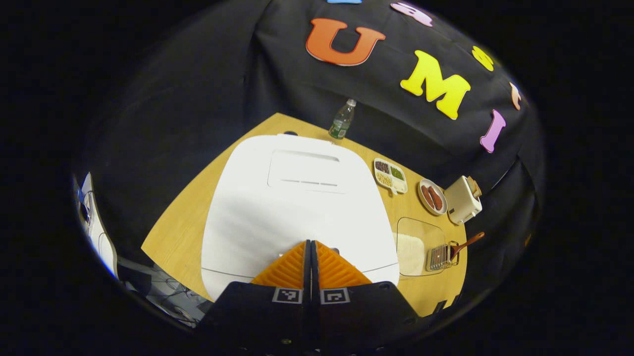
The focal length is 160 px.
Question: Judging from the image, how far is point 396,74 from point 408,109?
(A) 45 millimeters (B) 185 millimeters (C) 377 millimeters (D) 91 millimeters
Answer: B

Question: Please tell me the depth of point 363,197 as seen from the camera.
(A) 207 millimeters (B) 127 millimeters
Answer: A

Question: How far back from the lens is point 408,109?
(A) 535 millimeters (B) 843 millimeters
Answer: A

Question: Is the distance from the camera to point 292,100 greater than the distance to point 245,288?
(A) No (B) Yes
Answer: B

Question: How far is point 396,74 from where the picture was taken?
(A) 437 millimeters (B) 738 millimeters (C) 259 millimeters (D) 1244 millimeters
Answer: A

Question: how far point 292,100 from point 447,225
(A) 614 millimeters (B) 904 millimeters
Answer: B

